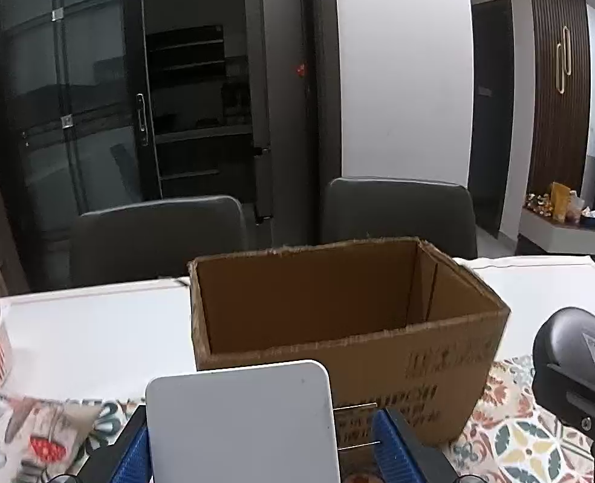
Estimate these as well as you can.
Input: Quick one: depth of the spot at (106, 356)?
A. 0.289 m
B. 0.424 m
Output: B
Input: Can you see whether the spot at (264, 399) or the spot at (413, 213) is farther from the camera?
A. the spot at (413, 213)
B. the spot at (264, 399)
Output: A
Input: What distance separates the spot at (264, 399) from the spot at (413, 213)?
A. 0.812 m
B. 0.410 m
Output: A
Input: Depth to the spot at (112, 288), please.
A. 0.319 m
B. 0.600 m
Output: B
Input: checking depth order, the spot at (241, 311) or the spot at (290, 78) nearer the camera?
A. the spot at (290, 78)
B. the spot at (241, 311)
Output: B
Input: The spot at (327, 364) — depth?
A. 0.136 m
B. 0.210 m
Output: B
